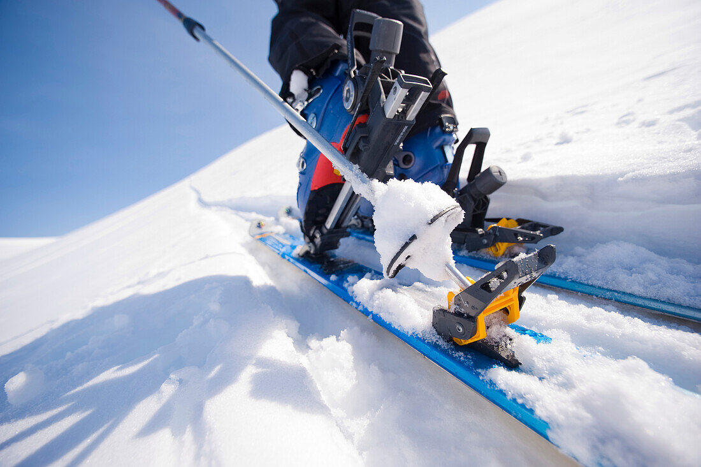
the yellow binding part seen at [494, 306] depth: 30.9 cm
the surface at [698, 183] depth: 42.1 cm
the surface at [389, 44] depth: 35.0 cm
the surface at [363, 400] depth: 34.7 cm
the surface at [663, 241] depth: 44.0 cm
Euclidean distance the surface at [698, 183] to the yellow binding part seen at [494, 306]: 38.6 cm
